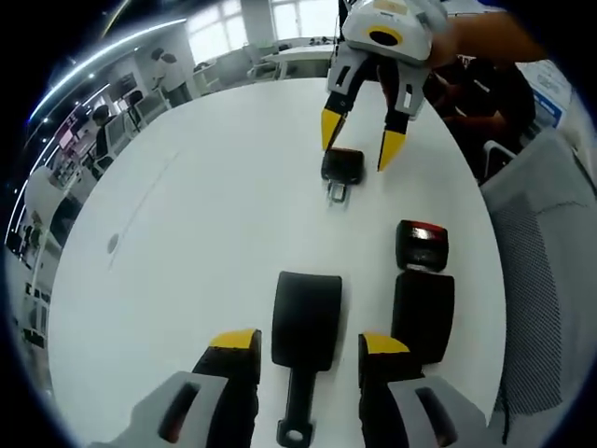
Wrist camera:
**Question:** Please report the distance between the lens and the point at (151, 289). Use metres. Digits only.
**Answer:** 0.172

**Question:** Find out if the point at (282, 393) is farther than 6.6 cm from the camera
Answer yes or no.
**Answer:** Yes

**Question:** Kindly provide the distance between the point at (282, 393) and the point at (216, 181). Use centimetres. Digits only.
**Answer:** 26.5

